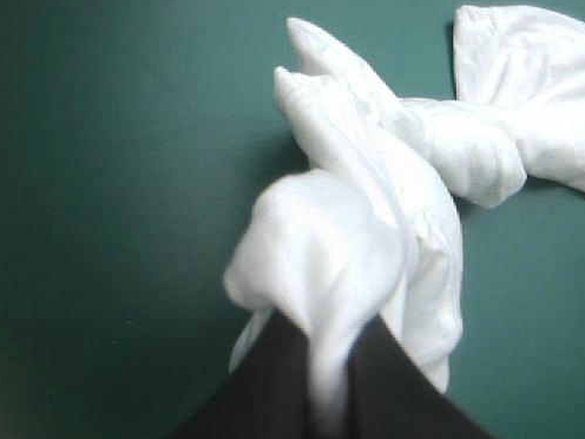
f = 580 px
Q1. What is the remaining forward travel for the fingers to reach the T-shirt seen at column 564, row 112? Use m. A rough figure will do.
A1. Approximately 0.30 metres.

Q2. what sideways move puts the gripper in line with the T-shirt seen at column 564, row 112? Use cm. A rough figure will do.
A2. 17 centimetres to the right, roughly.

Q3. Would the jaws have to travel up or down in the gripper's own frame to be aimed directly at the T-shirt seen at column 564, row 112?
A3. The gripper should go down.

